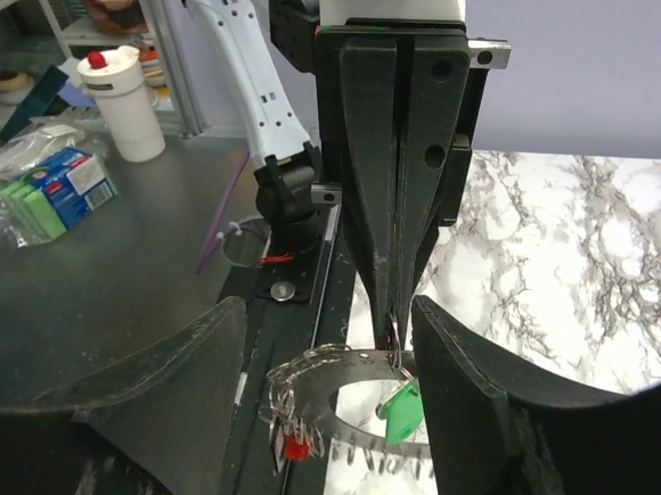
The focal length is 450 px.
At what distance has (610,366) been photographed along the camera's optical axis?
466 millimetres

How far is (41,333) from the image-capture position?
21.04 inches

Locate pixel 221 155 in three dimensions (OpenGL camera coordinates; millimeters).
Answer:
(-187, 159, -775)

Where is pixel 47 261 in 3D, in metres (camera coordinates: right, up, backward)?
(-0.387, -0.019, -0.618)

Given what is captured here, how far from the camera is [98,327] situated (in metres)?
0.54

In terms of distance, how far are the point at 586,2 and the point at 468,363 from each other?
71.3cm

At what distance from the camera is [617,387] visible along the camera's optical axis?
1.478ft

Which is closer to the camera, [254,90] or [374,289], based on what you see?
[374,289]

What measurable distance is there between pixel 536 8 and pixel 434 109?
588mm

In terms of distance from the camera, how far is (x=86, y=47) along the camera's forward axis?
2199 millimetres

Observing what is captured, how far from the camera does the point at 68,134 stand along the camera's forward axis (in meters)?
0.72

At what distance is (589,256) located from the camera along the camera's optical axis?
57.4 cm

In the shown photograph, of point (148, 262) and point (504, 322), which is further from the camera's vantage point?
point (148, 262)

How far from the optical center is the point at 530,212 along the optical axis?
2.096 feet

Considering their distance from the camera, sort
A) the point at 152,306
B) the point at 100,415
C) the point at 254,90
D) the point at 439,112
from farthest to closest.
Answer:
1. the point at 152,306
2. the point at 254,90
3. the point at 439,112
4. the point at 100,415

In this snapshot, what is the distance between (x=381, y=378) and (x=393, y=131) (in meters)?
0.11

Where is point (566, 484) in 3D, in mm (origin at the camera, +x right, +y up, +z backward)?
(27, -28, -51)

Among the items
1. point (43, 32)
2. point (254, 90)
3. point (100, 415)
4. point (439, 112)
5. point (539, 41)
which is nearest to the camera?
point (100, 415)

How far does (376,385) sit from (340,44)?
0.37m

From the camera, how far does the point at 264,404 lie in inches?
18.19

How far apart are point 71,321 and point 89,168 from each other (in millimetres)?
233

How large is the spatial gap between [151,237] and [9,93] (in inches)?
93.28

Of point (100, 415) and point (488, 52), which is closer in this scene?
point (100, 415)
